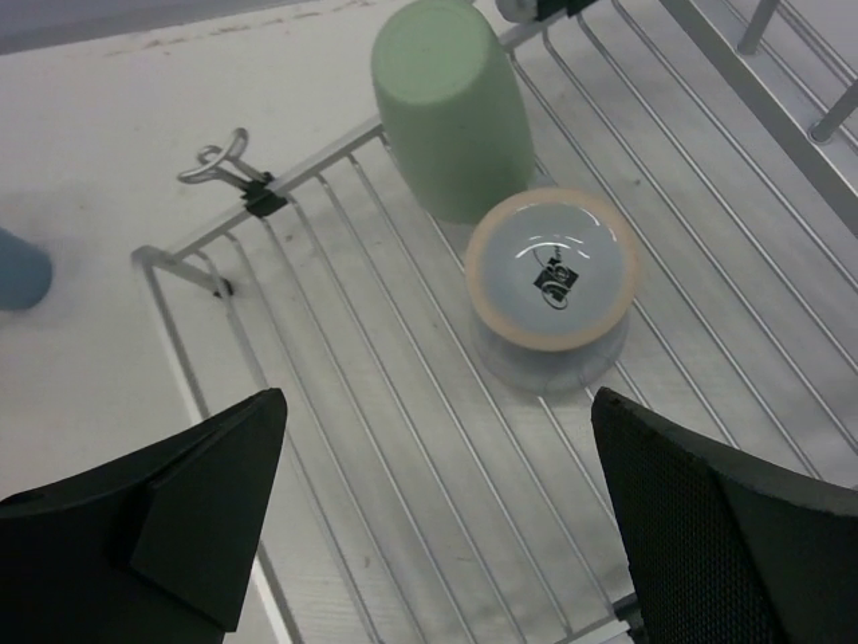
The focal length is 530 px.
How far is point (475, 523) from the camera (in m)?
0.33
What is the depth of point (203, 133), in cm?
42.9
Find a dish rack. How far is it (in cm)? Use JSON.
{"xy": [451, 489], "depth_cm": 33.3}
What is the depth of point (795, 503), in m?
0.07
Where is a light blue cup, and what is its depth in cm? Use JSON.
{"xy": [553, 254], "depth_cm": 21.0}
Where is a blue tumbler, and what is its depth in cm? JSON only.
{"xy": [24, 264], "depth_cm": 40.7}
